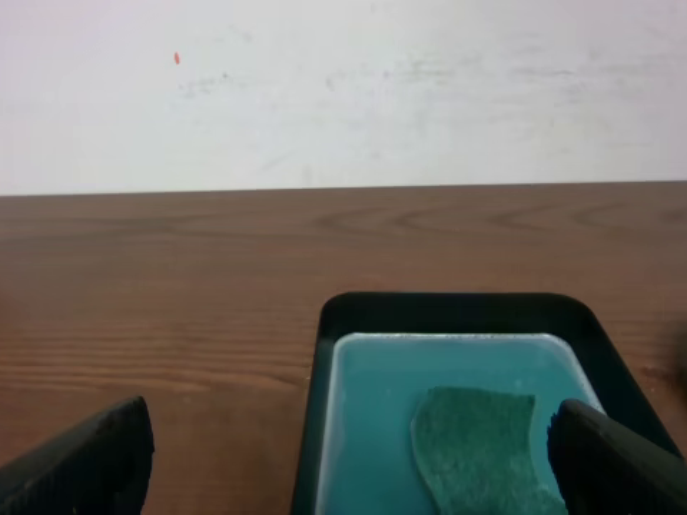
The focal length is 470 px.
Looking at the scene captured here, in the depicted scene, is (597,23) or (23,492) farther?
(597,23)

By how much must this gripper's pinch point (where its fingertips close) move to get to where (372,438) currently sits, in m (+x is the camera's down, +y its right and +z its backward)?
(0.074, 0.017, -0.181)

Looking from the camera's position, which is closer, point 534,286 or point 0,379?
point 0,379

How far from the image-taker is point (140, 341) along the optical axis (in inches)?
14.32

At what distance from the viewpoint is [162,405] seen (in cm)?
30.8

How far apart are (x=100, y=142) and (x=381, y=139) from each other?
348mm

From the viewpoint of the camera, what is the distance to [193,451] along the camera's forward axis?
27.7 centimetres

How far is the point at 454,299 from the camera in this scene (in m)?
0.34

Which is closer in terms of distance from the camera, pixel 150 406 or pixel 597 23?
pixel 150 406

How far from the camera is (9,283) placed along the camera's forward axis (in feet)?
1.45

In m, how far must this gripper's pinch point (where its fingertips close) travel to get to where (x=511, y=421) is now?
0.20

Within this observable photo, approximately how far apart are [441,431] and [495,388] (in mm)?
64

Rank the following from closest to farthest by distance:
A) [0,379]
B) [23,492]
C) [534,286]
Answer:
[23,492] < [0,379] < [534,286]

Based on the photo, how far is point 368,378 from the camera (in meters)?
0.32

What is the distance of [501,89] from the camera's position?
0.54 metres

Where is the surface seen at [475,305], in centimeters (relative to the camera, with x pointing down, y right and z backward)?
(3.5, 9.7, -34.0)

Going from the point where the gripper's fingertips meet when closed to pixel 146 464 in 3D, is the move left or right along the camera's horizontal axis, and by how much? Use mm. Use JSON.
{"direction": "left", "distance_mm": 41}

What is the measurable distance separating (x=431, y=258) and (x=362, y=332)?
0.13m

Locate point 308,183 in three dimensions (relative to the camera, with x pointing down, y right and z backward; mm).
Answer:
(-94, -45, -599)

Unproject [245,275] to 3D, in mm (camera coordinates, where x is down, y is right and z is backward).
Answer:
(17, -92, -438)

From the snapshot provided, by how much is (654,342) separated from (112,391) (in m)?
0.39

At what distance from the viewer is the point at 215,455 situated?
275mm

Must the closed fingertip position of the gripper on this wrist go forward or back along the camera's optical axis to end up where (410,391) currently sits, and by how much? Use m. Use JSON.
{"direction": "forward", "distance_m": 0.211}

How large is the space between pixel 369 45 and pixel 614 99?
0.30 m

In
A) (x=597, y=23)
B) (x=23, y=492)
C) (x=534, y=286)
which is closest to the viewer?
(x=23, y=492)

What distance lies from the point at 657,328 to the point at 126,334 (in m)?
0.42

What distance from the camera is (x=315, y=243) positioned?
484mm
